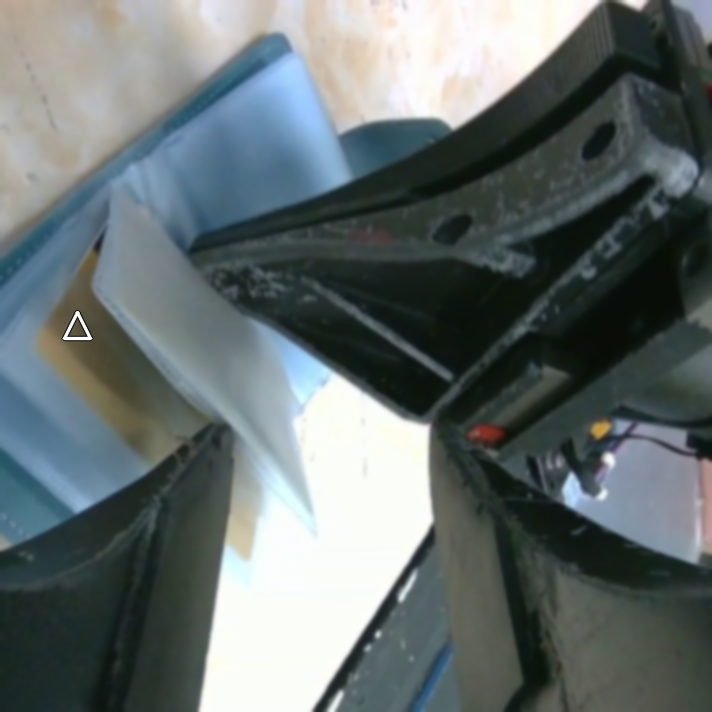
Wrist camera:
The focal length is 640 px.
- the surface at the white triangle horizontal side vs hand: left
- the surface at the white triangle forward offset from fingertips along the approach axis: 2.7 centimeters
